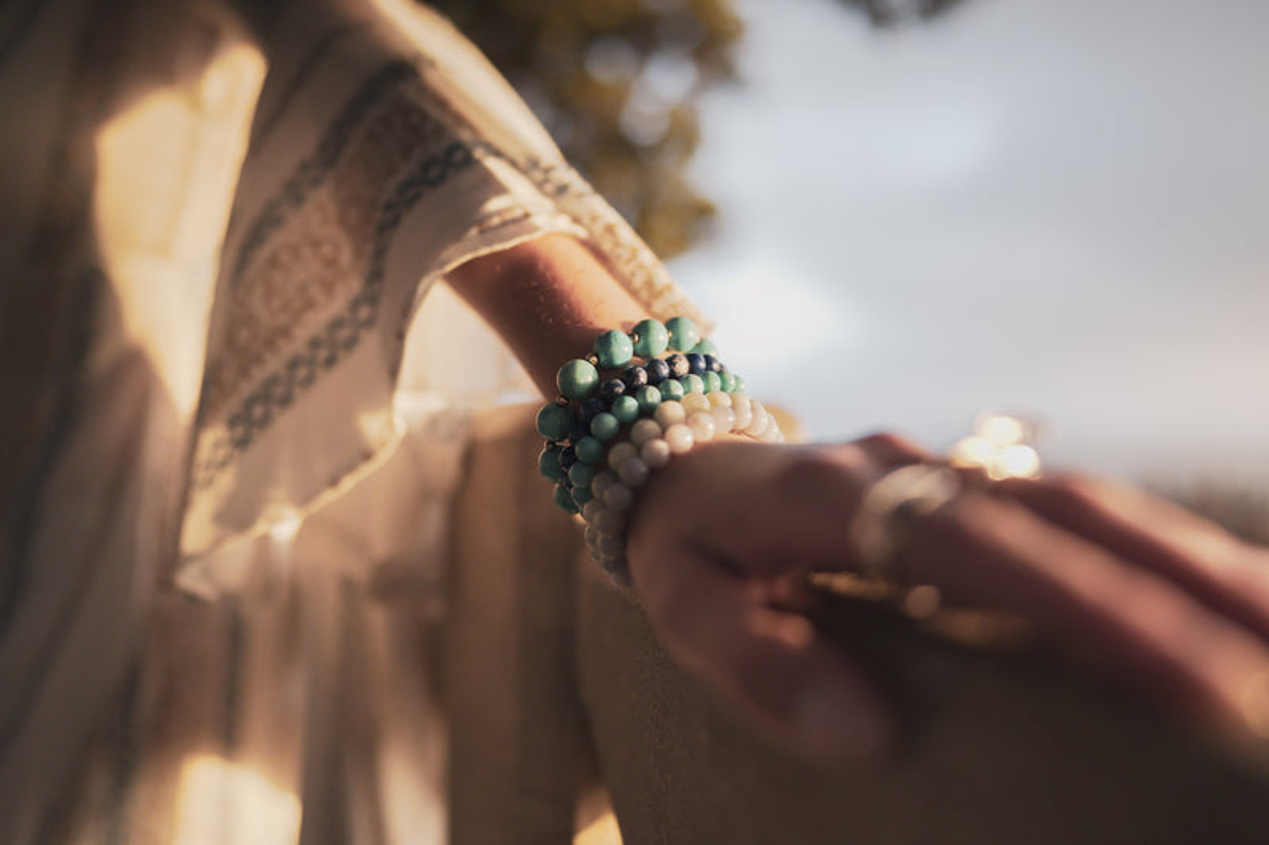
1. In the real world, how long is the stacked bracelet near 636,422?
1) 0.115 m 2) 0.061 m 3) 0.219 m
2
2. How long does the ring on finger near 897,512 measure from end to end?
0.023 m
3. What's the distance to the ring on finger near 897,512 from the camera position?
1) 0.043 m 2) 0.067 m 3) 0.105 m 4) 0.162 m
4
